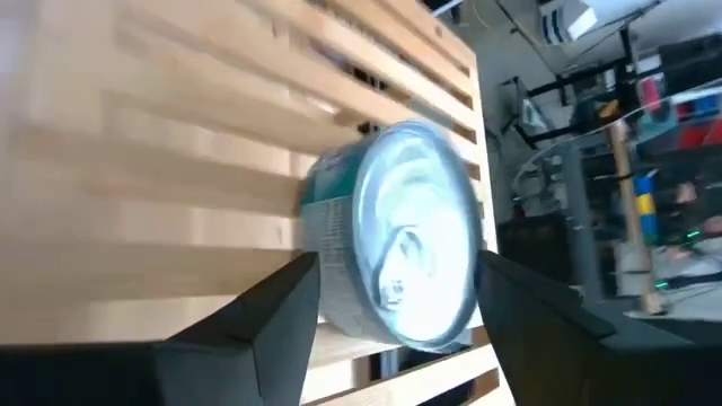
**Question:** hey which is further back, the surface at column 485, row 275 or the bluish-silver lid near column 397, row 250
**Answer:** bluish-silver lid near column 397, row 250

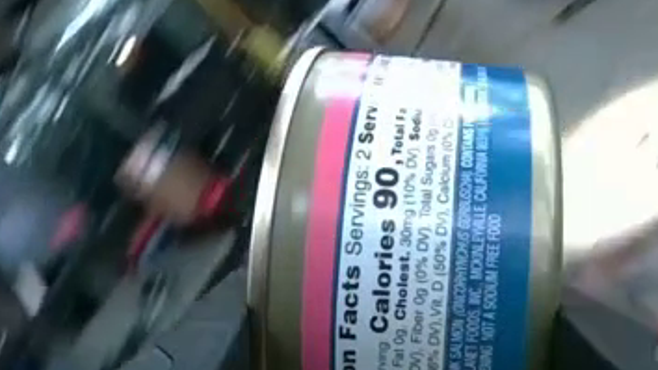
**Question:** hey which is further back, the surface at column 99, row 88 or the tin near column 406, row 264
**Answer:** surface at column 99, row 88

